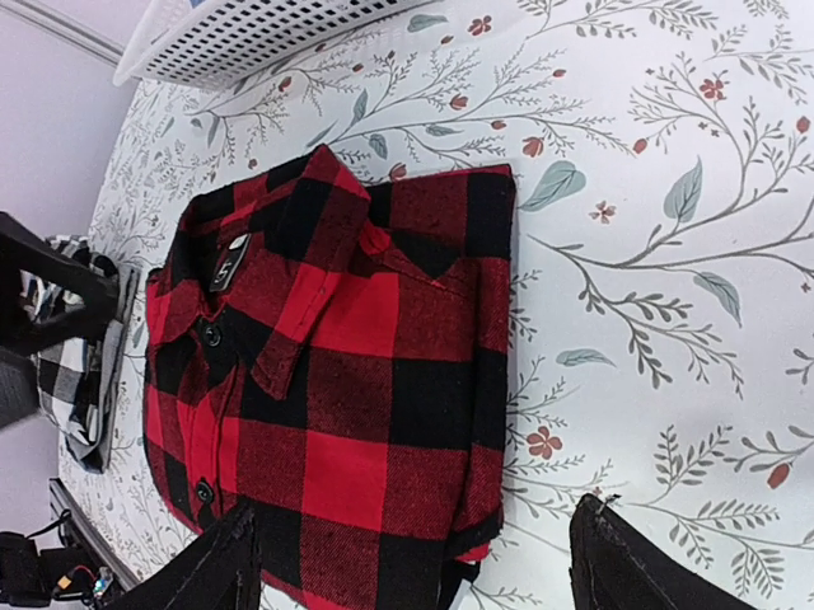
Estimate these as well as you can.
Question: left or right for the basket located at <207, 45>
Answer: Left

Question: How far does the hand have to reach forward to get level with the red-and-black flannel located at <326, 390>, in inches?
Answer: 3.4 in

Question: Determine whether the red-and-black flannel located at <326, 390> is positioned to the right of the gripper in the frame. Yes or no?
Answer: No

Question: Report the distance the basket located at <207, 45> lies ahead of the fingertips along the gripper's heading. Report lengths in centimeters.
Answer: 26.7 cm

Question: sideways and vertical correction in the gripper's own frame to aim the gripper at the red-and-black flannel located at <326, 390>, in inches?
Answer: 1.5 in left, 1.0 in down

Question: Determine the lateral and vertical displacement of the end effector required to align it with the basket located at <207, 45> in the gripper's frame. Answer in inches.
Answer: 6.1 in left, 6.0 in up

